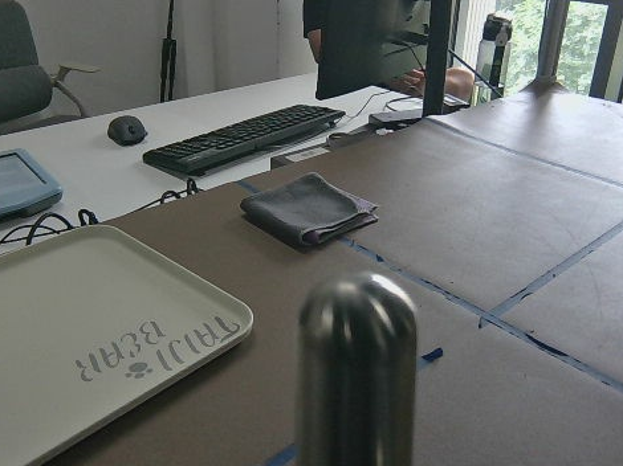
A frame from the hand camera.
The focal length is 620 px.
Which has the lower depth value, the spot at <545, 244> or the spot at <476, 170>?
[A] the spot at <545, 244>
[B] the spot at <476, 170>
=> A
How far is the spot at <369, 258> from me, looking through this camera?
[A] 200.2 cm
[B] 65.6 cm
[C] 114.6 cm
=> B
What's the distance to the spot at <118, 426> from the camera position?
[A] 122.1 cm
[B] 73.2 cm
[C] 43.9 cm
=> C
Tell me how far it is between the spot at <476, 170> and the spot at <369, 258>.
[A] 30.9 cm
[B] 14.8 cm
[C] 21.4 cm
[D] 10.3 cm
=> A
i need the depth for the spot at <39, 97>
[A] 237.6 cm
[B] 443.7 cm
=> A
